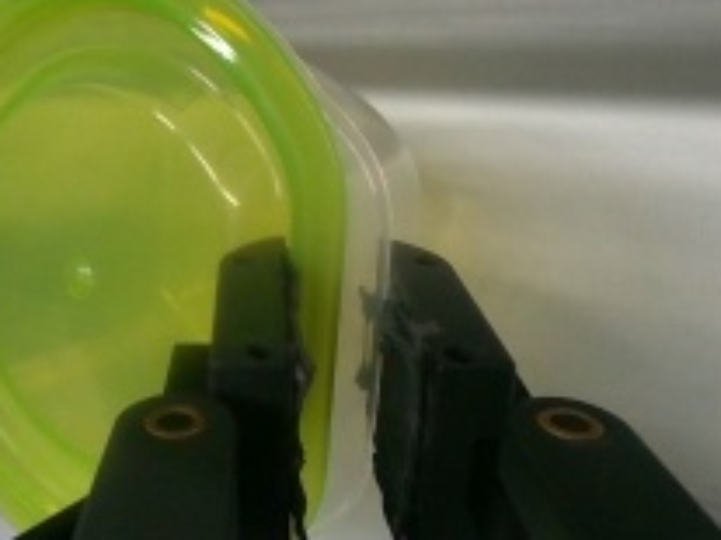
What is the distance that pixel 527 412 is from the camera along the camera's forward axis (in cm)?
7.7

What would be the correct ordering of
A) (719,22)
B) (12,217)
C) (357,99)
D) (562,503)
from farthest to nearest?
(357,99), (719,22), (12,217), (562,503)

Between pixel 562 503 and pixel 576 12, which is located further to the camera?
pixel 576 12

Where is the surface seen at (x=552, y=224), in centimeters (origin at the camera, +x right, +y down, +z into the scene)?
(4.0, -1.0, 16.9)

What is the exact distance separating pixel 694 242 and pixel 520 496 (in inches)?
4.14

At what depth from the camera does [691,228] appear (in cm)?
15.9

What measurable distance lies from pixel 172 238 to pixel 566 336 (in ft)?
0.268

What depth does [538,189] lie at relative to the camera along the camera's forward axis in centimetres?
17.4

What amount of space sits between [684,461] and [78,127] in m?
0.121

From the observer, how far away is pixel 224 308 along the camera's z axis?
0.086 m

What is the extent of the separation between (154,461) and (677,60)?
0.155 m

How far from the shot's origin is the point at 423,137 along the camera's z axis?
192 millimetres

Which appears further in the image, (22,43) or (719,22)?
(719,22)

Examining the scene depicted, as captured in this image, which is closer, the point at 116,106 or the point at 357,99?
the point at 116,106

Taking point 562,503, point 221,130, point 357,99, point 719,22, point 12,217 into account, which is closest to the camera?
point 562,503

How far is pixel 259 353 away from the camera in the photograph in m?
0.078

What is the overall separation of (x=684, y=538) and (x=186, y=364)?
53mm

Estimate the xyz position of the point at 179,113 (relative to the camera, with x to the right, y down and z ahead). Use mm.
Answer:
(-28, -25, 116)

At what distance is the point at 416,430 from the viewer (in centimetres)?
7.9

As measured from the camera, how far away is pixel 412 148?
19.2cm

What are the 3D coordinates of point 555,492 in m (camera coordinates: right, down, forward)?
(0.016, 0.018, 0.064)

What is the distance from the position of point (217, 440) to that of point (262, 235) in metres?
0.048

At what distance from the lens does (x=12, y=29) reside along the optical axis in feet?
0.402
